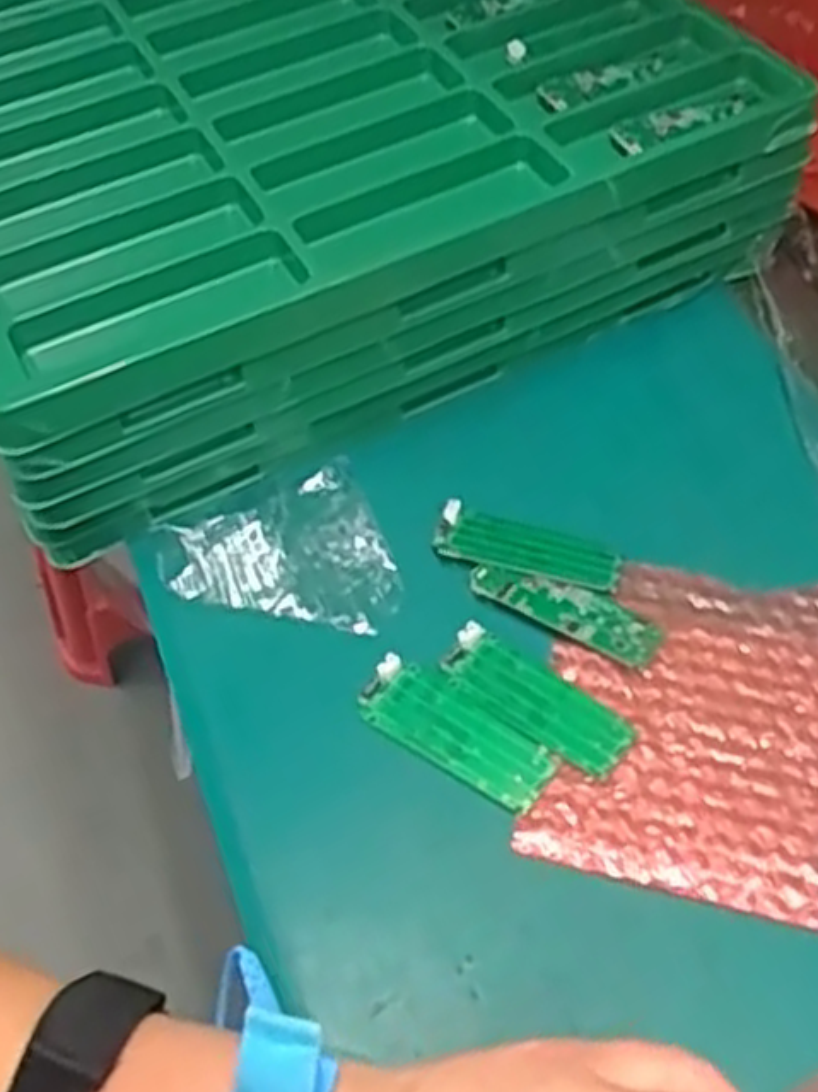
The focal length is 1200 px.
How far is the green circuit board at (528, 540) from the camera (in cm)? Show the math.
Edges: (437, 524), (619, 580)
Physical size: about 7.6 cm
Size in pixels = sqrt((619 - 437)^2 + (580 - 524)^2) = 190 px
Distance from the camera = focal length * physical size / size in pixels = 1200 * 7.6 / 190 = 48.0 cm
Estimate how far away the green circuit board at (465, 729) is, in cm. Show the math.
Edges: (372, 679), (545, 786)
Physical size: about 7.4 cm
Size in pixels = sqrt((545 - 372)^2 + (786 - 679)^2) = 203 px
Distance from the camera = focal length * physical size / size in pixels = 1200 * 7.4 / 203 = 43.7 cm
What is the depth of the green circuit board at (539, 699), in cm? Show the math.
Edges: (454, 649), (622, 758)
Physical size: about 7.4 cm
Size in pixels = sqrt((622 - 454)^2 + (758 - 649)^2) = 200 px
Distance from the camera = focal length * physical size / size in pixels = 1200 * 7.4 / 200 = 44.4 cm
